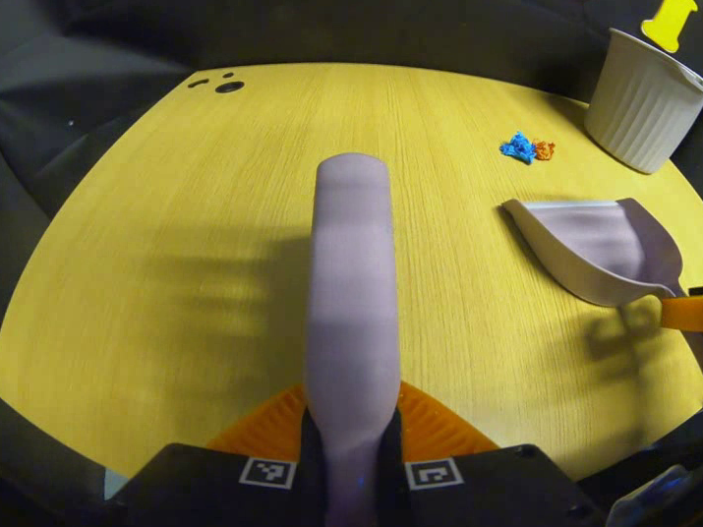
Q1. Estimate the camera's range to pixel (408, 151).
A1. Approx. 37.1 centimeters.

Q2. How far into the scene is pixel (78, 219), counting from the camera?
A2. Approx. 29.6 centimeters.

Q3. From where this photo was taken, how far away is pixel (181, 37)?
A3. Approx. 38.7 centimeters.

